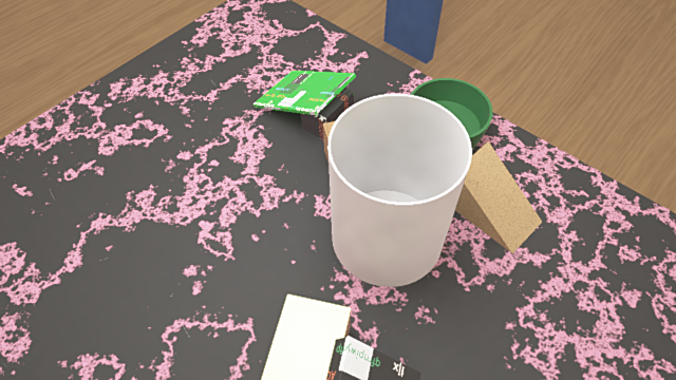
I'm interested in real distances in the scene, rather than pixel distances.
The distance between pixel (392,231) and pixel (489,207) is 15.7 centimetres.
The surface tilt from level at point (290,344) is 0 deg.
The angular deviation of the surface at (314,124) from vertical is 1 deg.
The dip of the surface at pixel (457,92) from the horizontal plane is 82 deg.
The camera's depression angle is 55 deg.
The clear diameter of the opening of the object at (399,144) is 11.6 centimetres.
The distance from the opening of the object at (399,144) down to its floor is 15.1 centimetres.
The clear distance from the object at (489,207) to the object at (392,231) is 2.1 centimetres.
